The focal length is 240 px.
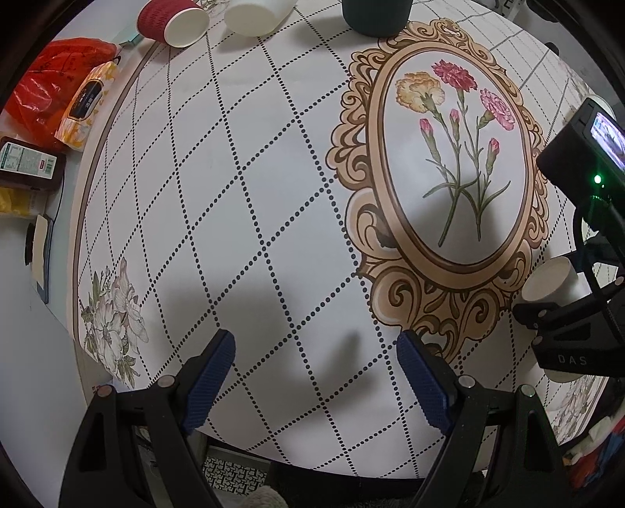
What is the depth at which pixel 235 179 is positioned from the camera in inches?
12.33

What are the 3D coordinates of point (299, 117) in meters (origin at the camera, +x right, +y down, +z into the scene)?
(-0.023, -0.213, 0.301)

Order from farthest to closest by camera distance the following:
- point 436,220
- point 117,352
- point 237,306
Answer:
point 117,352 > point 237,306 > point 436,220

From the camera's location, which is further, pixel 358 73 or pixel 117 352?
pixel 117 352

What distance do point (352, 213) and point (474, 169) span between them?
0.664ft

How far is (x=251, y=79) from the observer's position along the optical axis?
0.31 m

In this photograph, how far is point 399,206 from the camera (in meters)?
0.29

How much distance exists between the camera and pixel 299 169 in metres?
0.30

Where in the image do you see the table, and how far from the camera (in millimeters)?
[273,176], 308 millimeters

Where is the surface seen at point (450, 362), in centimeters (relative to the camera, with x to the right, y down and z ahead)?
(19.6, 14.1, 28.8)

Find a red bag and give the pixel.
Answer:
(51, 97)

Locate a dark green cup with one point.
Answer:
(374, 15)

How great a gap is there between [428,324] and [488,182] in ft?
0.75

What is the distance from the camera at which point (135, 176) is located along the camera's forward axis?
1.100 feet

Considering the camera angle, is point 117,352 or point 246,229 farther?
point 117,352

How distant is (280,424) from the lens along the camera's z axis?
316 mm

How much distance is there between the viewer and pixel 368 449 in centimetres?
30.0

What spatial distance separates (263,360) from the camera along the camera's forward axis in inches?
12.37

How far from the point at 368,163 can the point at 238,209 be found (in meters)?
0.19

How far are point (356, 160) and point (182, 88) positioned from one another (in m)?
0.38
